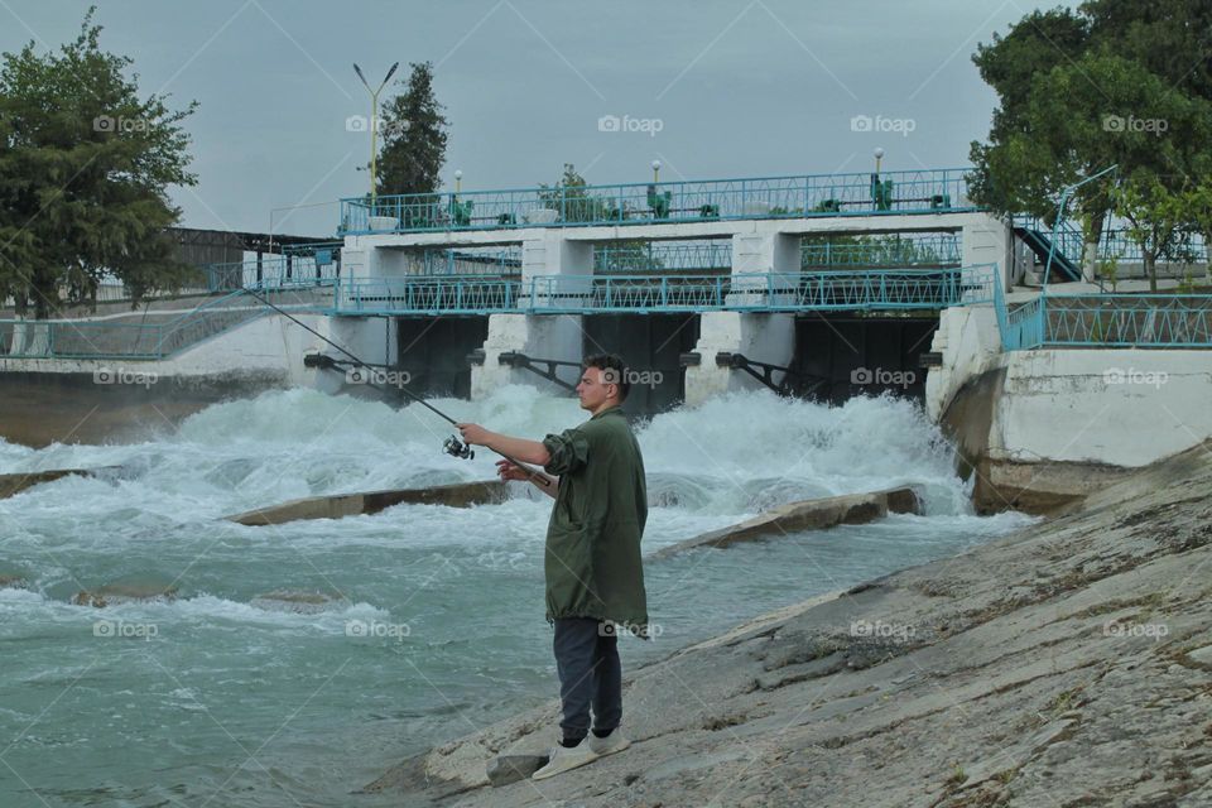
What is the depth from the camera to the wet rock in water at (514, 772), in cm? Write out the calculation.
Edges: (487, 775), (548, 758)
Physical span parallel to the image plane ≈ 29.0 cm
Apparent span = √((548 - 487)² + (775 - 758)²) = 63 px
Focal length ≈ 1410 px
Distance = focal length × physical span / apparent span = 1410 × 29.0 / 63 = 649.0 cm
